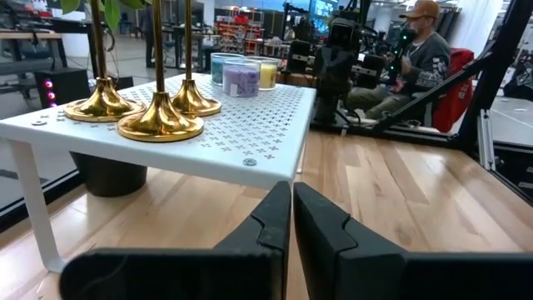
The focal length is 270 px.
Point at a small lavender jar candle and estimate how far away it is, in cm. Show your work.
Location: (241, 69)
Endpoints: (223, 77), (259, 77)
Span in pixels = 259 - 223 = 36 px
Physical span ≈ 4.7 cm
Distance = focal length * physical span / span in pixels = 270 * 4.7 / 36 = 35.2 cm
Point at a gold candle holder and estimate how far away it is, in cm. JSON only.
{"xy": [106, 107], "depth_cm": 23.7}
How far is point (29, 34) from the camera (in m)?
2.785
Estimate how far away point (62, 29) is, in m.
2.917
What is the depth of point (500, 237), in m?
0.385
